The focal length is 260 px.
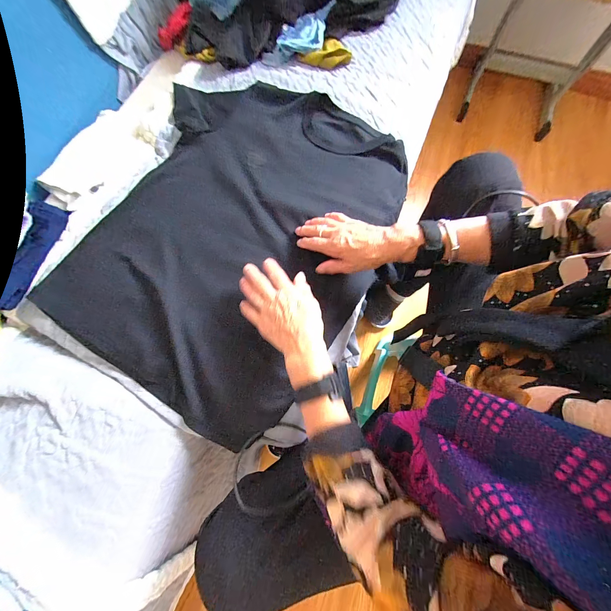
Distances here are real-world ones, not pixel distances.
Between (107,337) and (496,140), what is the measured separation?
1599 millimetres

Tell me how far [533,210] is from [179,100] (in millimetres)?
695

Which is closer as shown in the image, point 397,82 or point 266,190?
point 266,190

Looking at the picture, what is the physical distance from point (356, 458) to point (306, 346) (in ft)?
0.44

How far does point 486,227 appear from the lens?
13.75 inches

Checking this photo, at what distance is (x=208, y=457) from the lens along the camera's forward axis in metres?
0.50

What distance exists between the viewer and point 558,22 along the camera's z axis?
83.0cm

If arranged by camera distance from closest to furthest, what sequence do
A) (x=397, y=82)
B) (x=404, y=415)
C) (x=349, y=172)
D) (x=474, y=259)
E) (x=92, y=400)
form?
(x=404, y=415), (x=474, y=259), (x=92, y=400), (x=349, y=172), (x=397, y=82)

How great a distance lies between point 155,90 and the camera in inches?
23.03

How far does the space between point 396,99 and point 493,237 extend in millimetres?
445

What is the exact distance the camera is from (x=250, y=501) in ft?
1.18

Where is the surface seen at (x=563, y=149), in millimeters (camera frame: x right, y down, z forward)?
(1150, -694, 1174)

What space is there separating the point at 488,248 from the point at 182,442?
0.55 metres

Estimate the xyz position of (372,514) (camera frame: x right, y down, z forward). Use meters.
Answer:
(0.062, 0.193, 0.243)

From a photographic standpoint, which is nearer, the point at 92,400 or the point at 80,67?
the point at 92,400

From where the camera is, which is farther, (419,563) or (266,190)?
(266,190)

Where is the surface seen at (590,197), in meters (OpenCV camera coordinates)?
(0.312, -0.119, 0.288)

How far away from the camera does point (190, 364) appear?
0.41 meters

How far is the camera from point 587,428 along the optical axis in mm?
141

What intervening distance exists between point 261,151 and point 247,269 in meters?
0.29

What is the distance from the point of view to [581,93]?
3.214 feet

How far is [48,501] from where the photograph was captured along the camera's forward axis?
37.7cm

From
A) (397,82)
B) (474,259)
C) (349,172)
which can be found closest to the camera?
(474,259)
